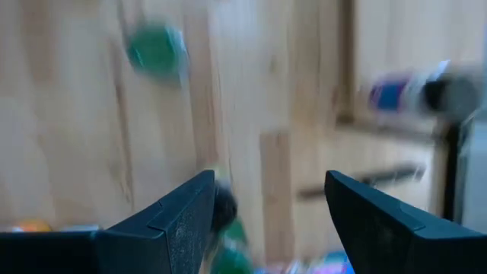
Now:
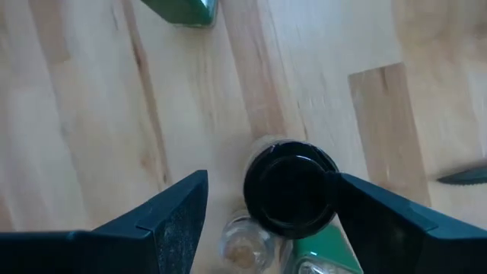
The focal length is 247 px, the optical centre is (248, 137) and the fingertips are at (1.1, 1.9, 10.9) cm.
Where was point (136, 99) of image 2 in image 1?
[112, 121]
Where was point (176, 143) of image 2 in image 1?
[140, 159]
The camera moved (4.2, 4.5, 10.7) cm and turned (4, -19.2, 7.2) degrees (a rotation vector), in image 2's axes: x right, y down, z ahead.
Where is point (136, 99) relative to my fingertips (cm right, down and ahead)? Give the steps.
Match in image 1: (112, 121)
Lens distortion: small
Without the rotation = (112, 121) rotated by (-4, 19.2, -7.2) degrees = (206, 150)
Parallax in x = 206 - 136 = 70 px
Pixels from centre = 206 - 248 = -42 px
Depth = (focal length * move right - pixels from centre * move ahead) / parallax = (247 * 4.2 - (-42) * 10.7) / 70 = (1037.4 - (-449.4)) / 70 = 1486.8 / 70 = 21.2 cm
Right of the camera = (x - centre x) * depth / focal length = (136 - 248) * 21.2 / 247 = -9.6 cm
Down from the camera = (y - centre y) * depth / focal length = (99 - 137) * 21.2 / 247 = -3.3 cm
Offset = (right, down, depth) - fingertips = (-9.6, -3.3, 21.2) - (1.1, 1.9, 10.9) = (-10.7, -5.2, 10.3) cm
Between the fingers? no
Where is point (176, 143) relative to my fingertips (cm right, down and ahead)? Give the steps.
Match in image 1: (140, 159)
Lens distortion: small
Without the rotation = (140, 159) rotated by (-4, 19.2, -7.2) degrees = (232, 182)
Parallax in x = 232 - 176 = 56 px
Pixels from centre = 232 - 248 = -16 px
Depth = (focal length * move right - pixels from centre * move ahead) / parallax = (247 * 4.2 - (-16) * 10.7) / 56 = (1037.4 - (-171.2)) / 56 = 1208.6 / 56 = 21.6 cm
Right of the camera = (x - centre x) * depth / focal length = (176 - 248) * 21.6 / 247 = -6.3 cm
Down from the camera = (y - centre y) * depth / focal length = (143 - 137) * 21.6 / 247 = 0.5 cm
Offset = (right, down, depth) - fingertips = (-6.3, 0.5, 21.6) - (1.1, 1.9, 10.9) = (-7.4, -1.4, 10.7) cm
Between the fingers? no
